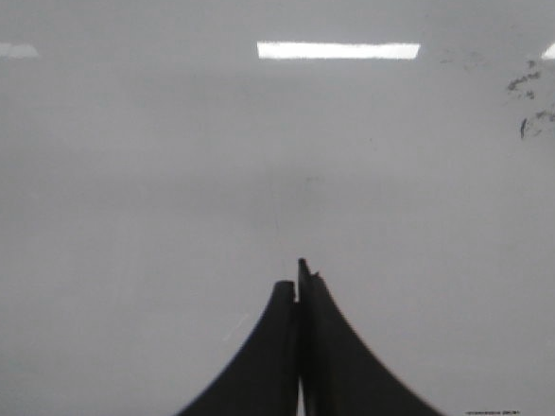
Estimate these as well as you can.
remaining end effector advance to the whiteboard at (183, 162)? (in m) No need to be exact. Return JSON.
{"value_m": 0.24}
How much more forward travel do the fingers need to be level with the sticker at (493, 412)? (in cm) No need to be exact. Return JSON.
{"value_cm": 21}
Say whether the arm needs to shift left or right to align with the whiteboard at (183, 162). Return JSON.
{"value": "left"}
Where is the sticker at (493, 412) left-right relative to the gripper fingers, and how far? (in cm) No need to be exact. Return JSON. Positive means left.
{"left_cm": -17}
